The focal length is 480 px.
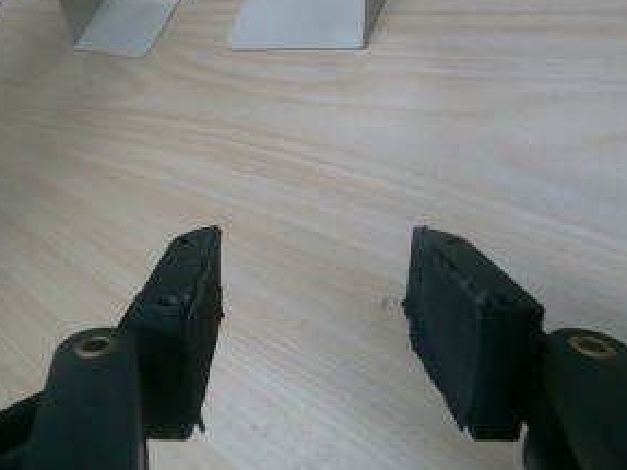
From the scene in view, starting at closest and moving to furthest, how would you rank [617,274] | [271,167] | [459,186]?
1. [617,274]
2. [459,186]
3. [271,167]

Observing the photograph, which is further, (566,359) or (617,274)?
(617,274)

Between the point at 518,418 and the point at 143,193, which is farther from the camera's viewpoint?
the point at 143,193

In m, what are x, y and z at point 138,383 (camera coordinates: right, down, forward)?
(-0.023, 0.020, 0.062)

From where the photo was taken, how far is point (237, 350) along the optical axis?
18.0 cm

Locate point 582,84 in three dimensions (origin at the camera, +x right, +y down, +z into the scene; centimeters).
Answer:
(8.7, -4.9, 16.2)

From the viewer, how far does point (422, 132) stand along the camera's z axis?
7.09 inches

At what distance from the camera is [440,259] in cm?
8.9

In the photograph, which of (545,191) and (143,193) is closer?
(545,191)

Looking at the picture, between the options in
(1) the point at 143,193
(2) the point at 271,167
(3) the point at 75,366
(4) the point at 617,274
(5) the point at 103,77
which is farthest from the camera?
(5) the point at 103,77

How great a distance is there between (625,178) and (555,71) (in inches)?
1.78

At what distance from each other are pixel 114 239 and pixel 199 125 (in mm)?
72

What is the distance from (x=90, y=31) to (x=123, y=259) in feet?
0.635

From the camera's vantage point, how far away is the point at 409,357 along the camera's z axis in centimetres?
15.3

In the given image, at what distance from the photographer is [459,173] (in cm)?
16.8

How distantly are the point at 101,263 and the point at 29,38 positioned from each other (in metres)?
0.254

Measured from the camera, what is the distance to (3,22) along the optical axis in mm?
404

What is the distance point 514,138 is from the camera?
0.539 feet

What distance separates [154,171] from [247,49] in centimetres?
7.9

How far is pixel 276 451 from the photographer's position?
0.160m

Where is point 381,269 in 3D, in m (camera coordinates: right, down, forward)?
(0.023, 0.012, 0.167)

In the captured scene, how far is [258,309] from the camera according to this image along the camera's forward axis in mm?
183

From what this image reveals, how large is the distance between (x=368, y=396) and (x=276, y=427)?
0.113ft
